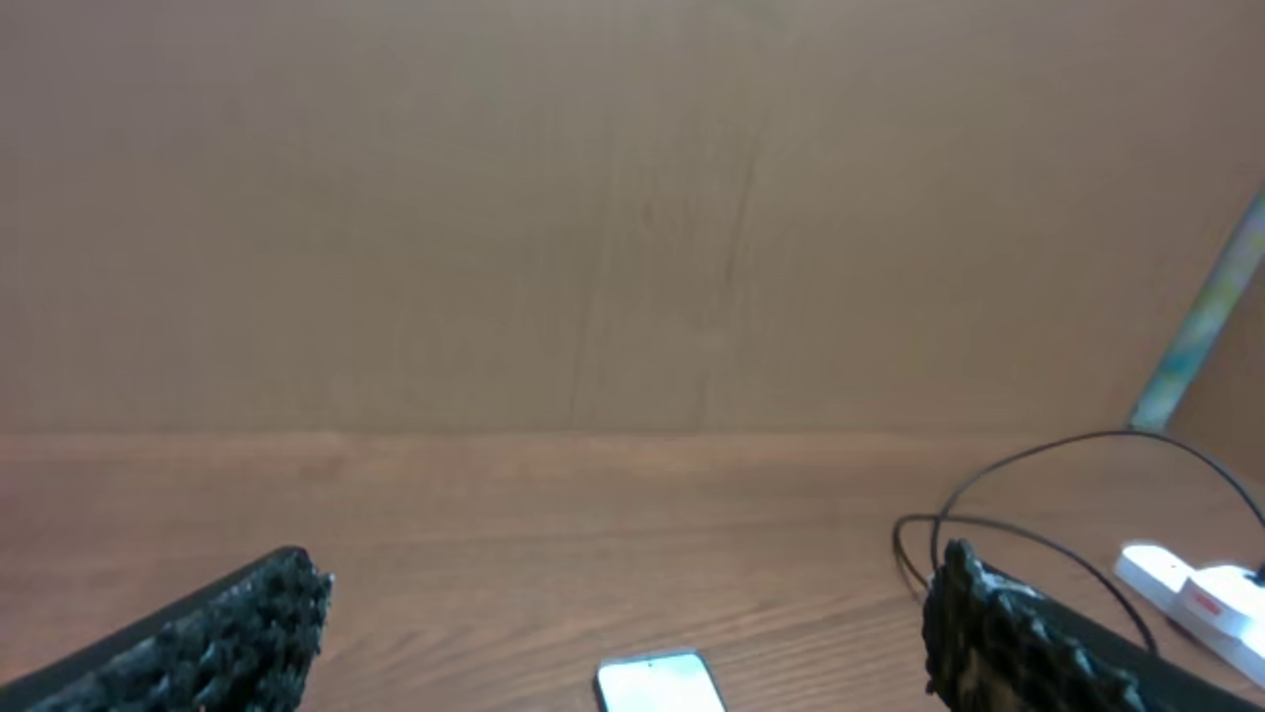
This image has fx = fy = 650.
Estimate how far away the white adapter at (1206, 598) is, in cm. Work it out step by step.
Physical span ≈ 6.4 cm
Opposite edges: (1185, 627), (1232, 565)
Span in pixels = √((1232 − 1185)² + (627 − 565)²) = 78 px
Depth = focal length × physical span / span in pixels = 650 × 6.4 / 78 = 53.3 cm
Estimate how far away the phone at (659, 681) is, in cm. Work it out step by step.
Physical span ≈ 7.6 cm
Opposite edges: (595, 681), (712, 681)
Span in pixels = 712 − 595 = 117 px
Depth = focal length × physical span / span in pixels = 650 × 7.6 / 117 = 42.2 cm
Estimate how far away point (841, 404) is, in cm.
77.6
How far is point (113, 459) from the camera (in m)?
0.536
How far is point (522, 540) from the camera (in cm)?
52.3
